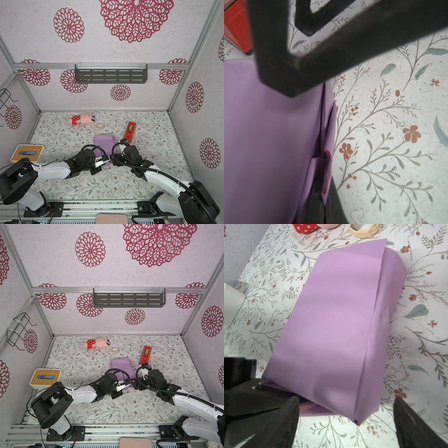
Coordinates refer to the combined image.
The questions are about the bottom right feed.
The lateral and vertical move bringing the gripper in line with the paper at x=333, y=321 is 0.01 m left and 0.03 m up.
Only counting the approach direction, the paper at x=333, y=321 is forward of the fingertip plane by 0.07 m.
